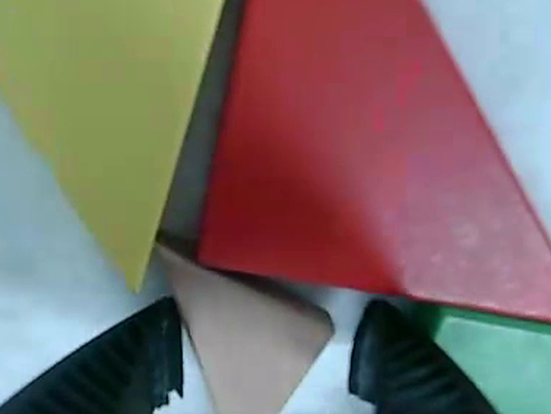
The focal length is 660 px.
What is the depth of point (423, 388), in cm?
10.0
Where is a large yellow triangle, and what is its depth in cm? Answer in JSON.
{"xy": [72, 35], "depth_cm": 9.3}
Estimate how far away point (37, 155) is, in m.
0.106
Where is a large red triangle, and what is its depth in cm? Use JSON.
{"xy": [357, 122], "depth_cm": 10.2}
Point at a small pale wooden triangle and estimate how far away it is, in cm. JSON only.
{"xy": [243, 341], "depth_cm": 11.7}
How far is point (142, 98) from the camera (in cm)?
9.7
